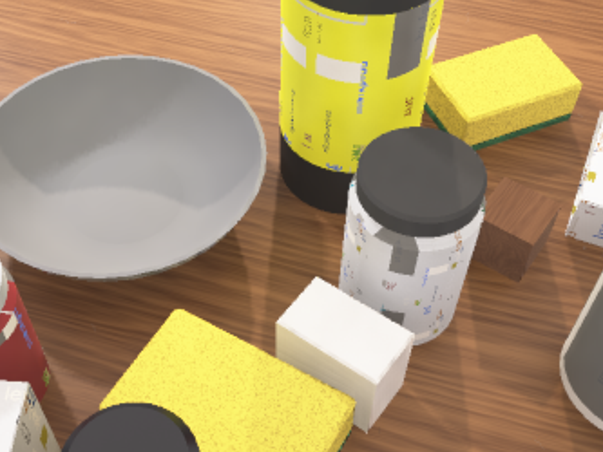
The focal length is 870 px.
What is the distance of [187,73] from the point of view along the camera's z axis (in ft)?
1.914

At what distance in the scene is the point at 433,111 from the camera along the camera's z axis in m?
0.611

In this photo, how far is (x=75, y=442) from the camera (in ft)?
1.036

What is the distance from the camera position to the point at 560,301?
52.4 cm

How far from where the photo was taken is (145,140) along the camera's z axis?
23.29 inches

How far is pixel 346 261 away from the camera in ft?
1.547
